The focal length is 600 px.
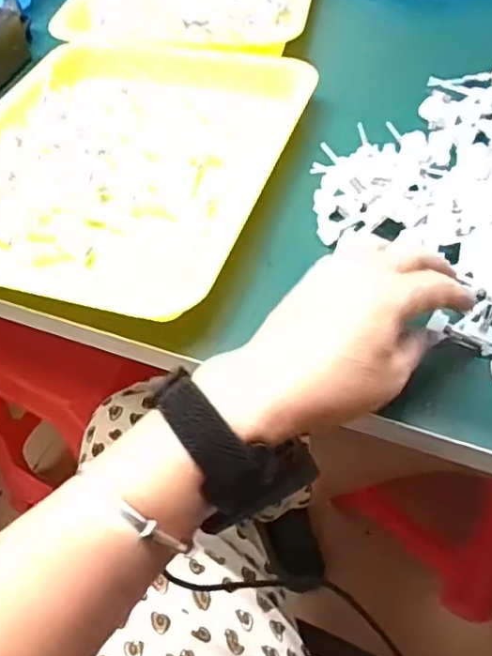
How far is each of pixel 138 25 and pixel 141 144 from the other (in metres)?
0.196

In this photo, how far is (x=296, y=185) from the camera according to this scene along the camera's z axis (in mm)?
467

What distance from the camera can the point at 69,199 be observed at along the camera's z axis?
47.1cm

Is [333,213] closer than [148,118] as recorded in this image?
Yes

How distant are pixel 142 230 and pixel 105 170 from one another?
0.069 m

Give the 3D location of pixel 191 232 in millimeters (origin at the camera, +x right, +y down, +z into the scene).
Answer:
(-42, -70, 453)

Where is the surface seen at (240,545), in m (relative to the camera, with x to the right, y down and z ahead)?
(-0.005, 0.201, 0.531)

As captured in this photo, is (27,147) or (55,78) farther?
(55,78)

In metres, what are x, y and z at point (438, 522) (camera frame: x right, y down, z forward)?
(0.312, 0.318, 0.956)

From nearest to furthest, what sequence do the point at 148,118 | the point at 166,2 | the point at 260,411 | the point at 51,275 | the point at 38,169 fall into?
the point at 260,411, the point at 51,275, the point at 38,169, the point at 148,118, the point at 166,2

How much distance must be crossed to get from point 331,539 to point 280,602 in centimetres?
54.7

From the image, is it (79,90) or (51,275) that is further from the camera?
(79,90)

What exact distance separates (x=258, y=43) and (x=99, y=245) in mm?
302

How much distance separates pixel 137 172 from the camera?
492 millimetres

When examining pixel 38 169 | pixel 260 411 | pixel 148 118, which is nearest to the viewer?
pixel 260 411

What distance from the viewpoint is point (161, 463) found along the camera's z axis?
0.249m

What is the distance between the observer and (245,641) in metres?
0.462

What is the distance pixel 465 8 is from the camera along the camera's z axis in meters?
0.650

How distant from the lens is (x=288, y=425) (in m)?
0.260

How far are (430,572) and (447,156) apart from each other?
724 mm

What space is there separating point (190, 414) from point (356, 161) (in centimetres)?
28.5

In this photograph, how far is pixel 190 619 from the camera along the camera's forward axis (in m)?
0.450

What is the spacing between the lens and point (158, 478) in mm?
247
